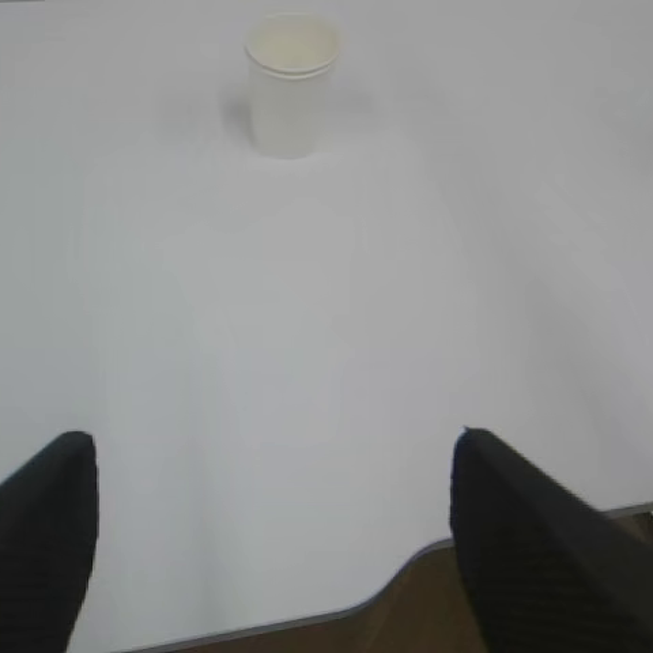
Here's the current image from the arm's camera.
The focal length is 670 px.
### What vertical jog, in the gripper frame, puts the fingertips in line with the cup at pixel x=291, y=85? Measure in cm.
5 up

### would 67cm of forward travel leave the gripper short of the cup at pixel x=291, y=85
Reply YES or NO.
NO.

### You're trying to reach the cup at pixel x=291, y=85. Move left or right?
right

